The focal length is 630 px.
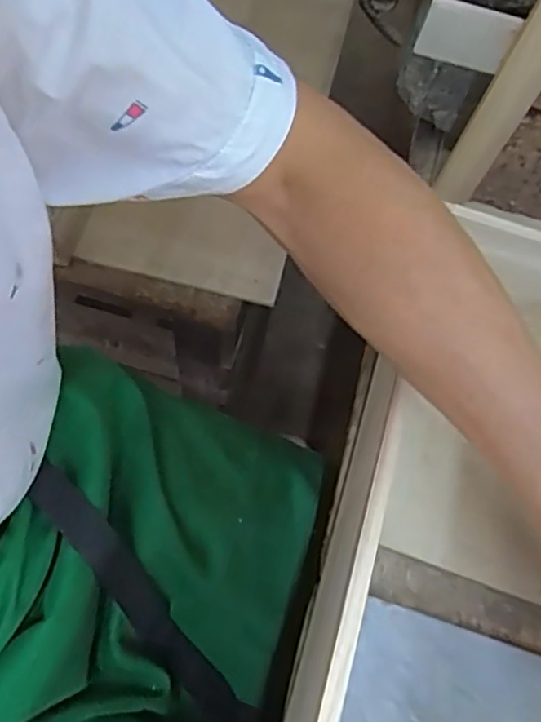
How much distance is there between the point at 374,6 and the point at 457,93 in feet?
0.307

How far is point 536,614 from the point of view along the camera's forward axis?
403 millimetres

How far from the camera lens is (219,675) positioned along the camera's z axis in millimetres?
495

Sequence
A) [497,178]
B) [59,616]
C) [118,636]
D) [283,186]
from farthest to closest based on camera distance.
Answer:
[497,178]
[118,636]
[59,616]
[283,186]

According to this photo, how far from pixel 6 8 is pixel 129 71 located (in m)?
0.043

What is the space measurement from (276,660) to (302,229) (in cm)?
38.5

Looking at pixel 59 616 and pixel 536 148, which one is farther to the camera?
pixel 536 148

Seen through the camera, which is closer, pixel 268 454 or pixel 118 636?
pixel 118 636

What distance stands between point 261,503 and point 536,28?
1.183 ft

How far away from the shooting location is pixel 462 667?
38.1cm

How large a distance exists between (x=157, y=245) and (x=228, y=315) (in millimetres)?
117

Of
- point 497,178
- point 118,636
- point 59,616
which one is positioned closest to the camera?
point 59,616

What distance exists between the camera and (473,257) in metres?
0.275

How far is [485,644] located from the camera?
387 millimetres

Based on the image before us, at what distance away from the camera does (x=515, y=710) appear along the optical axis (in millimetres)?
377

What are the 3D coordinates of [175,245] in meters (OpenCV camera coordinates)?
(-0.113, -0.140, 0.722)

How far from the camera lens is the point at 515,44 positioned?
1.138ft

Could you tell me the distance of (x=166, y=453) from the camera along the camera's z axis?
486mm

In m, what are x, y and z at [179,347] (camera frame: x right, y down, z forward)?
(-0.130, -0.024, 0.868)

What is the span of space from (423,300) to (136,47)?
151mm

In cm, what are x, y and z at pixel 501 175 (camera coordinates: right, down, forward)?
(17.3, -14.3, 47.2)

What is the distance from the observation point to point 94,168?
9.78 inches
